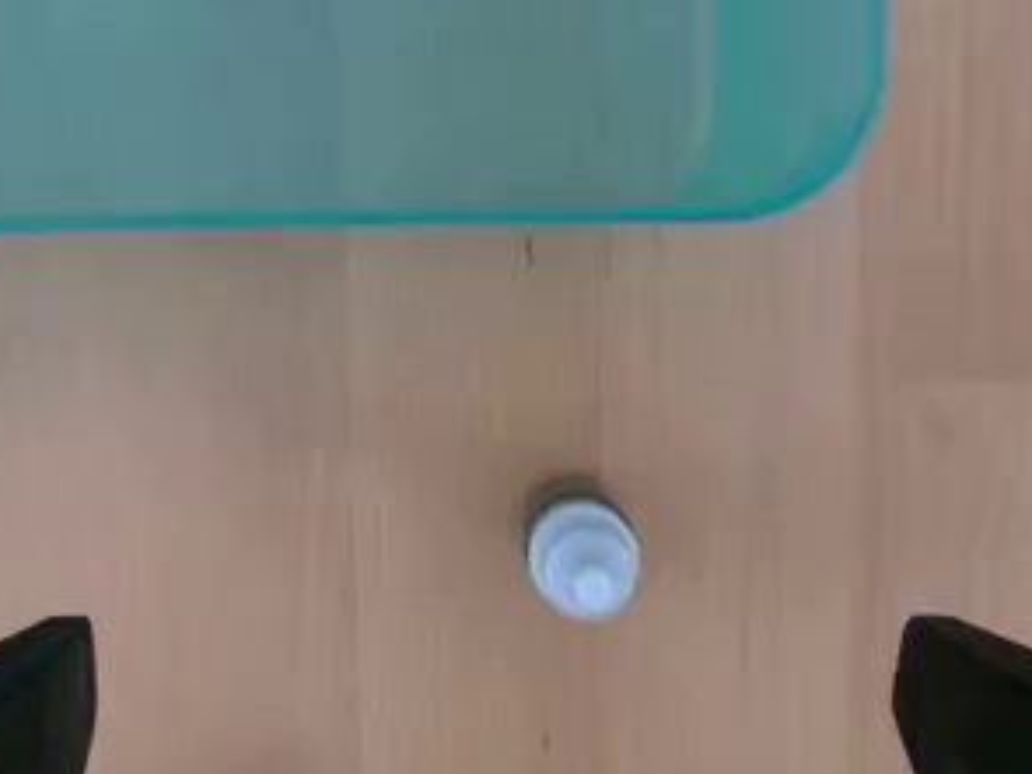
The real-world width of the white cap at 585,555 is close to 1.7 centimeters.
